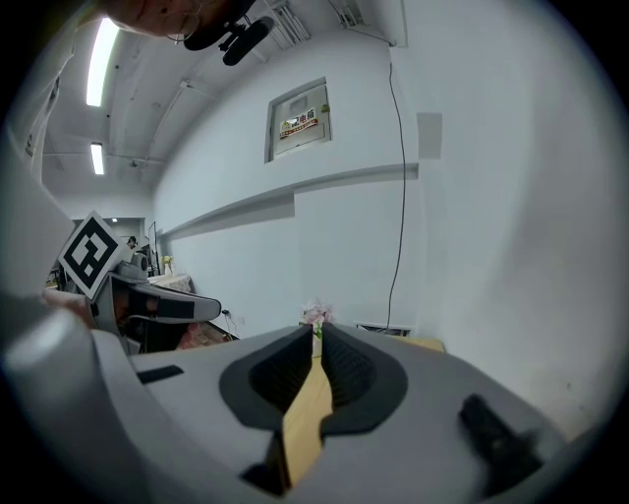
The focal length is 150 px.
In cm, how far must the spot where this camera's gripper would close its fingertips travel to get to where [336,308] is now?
76.3

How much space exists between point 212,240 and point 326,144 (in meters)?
1.521

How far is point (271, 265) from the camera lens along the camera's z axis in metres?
1.106

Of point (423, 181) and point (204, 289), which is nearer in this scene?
point (423, 181)

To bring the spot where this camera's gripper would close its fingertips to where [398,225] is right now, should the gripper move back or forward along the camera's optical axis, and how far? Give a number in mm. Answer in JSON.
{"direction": "forward", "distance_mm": 523}

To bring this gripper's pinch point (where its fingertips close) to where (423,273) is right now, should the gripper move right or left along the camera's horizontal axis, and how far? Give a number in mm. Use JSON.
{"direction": "right", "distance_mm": 490}

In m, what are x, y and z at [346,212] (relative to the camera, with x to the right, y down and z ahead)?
(0.152, -0.198, 0.725)

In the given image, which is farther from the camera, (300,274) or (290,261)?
(290,261)

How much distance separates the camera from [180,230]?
1.982 meters

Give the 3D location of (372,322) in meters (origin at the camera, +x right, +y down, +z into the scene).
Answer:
(0.305, 0.382, 0.728)

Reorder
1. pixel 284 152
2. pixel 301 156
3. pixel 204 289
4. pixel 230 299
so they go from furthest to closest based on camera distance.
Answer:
pixel 204 289, pixel 230 299, pixel 284 152, pixel 301 156

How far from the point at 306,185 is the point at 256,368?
85.8 cm

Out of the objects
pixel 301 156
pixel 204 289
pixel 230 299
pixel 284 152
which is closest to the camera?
pixel 301 156

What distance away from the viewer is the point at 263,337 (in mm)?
81

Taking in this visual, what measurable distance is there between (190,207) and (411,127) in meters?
2.150

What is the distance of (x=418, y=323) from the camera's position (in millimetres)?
605

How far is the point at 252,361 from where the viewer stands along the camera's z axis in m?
0.052

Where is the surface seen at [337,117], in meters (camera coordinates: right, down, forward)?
(0.112, -0.707, 0.625)

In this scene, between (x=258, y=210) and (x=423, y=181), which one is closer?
(x=423, y=181)

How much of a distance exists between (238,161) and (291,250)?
81.5cm

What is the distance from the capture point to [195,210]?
1.357 m

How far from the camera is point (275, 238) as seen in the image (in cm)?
105.9

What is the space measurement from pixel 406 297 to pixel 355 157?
2.344ft

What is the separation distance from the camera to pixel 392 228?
25.29 inches

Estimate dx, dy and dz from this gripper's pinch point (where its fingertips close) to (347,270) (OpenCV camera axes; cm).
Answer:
(16.9, 4.5, 65.2)

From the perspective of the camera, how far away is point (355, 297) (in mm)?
756

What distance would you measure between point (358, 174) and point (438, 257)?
20.77 inches
